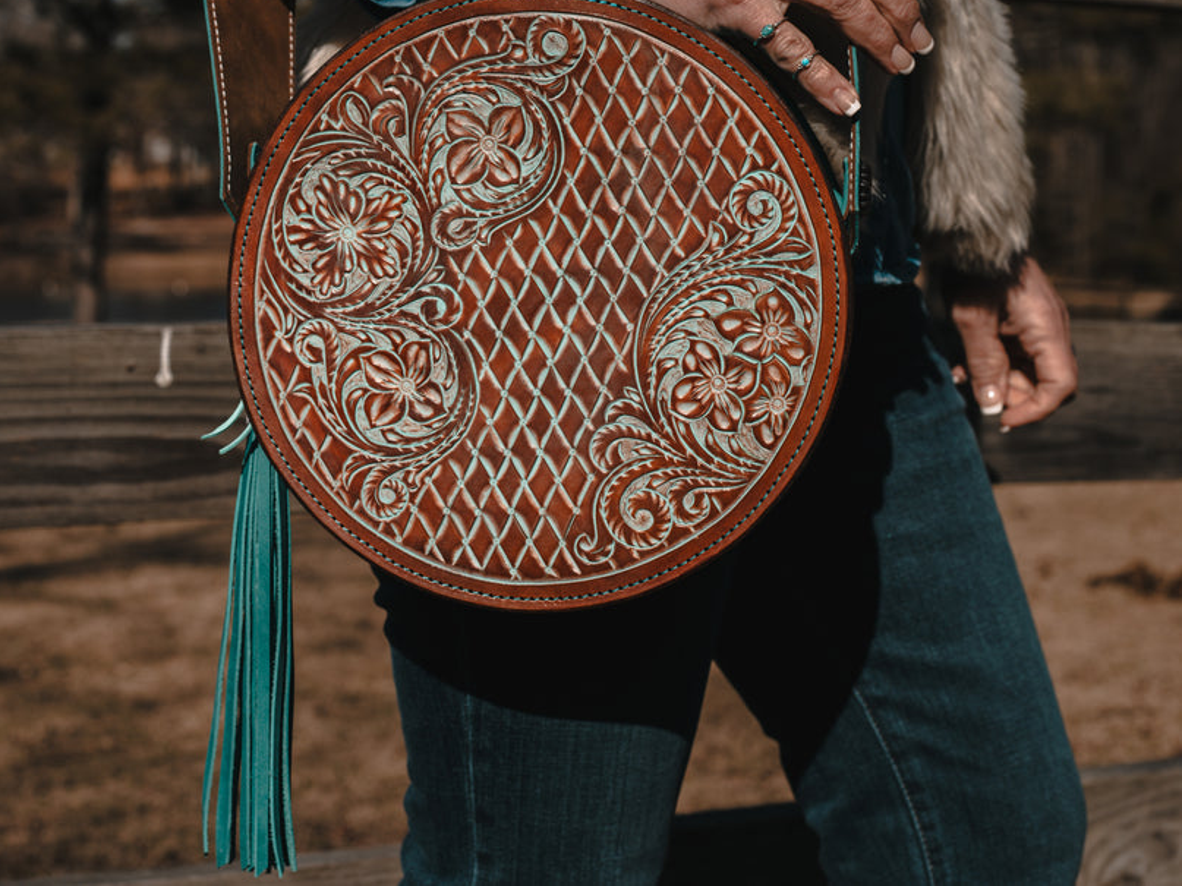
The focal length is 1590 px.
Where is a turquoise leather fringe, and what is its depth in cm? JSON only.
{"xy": [255, 684], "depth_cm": 69.4}
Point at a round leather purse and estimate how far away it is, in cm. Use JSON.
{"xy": [538, 295], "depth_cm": 60.7}
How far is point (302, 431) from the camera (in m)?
0.621
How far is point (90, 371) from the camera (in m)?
0.900
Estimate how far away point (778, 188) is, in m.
0.597
